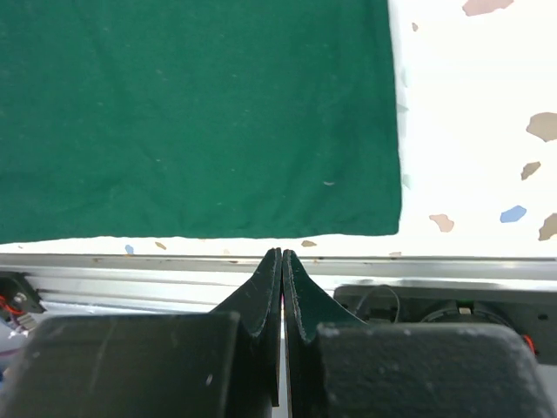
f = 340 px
Input: Is the distance from the camera to the spot at pixel (x=128, y=95) smaller than the distance from the camera to the spot at pixel (x=77, y=205)?
Output: Yep.
Input: Is the distance from the camera to the spot at pixel (x=452, y=303) smaller than the distance from the camera to the spot at pixel (x=313, y=299)?
Output: Nope.
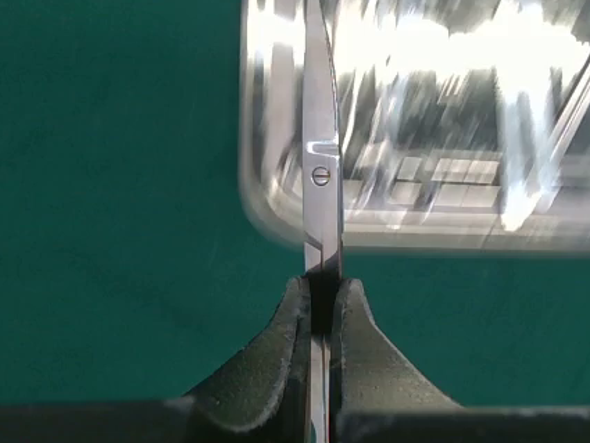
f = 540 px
Input: Is the distance from the camera to the spot at pixel (x=562, y=78) smaller than the distance from the camera to the spot at pixel (x=372, y=328)?
Output: Nope.
Input: Is the distance from the camera to the spot at pixel (x=163, y=85) smaller than the distance from the camera to the spot at pixel (x=14, y=368)?
Output: Yep.
